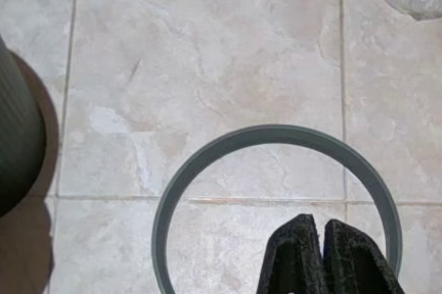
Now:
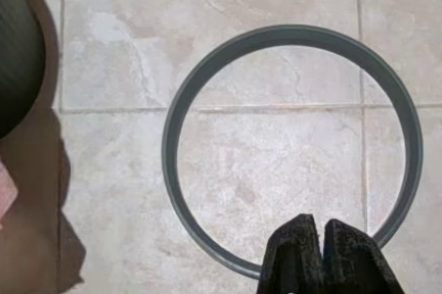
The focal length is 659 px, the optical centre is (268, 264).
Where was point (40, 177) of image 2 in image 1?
[32, 258]
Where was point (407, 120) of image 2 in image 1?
[388, 216]
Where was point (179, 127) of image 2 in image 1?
[170, 215]
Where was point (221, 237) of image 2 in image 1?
out of view
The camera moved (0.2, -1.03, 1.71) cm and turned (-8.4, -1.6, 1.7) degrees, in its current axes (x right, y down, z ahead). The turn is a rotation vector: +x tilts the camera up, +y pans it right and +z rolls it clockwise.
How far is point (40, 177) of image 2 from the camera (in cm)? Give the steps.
Match in image 1: (32, 258)
Lens distortion: small
Corrected for the turn = (32, 258) rotated by (8.4, 1.6, -1.7) degrees = (49, 168)
Parallax in x = 49 - 40 = 9 px, too small to triangulate
Depth by eye: about 65.0 cm
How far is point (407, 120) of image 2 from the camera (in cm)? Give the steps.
Match in image 1: (388, 216)
Lens distortion: small
Corrected for the turn = (388, 216) rotated by (8.4, 1.6, -1.7) degrees = (407, 113)
Parallax in y = 113 - 120 = -7 px, too small to triangulate
Depth by eye: about 64.6 cm
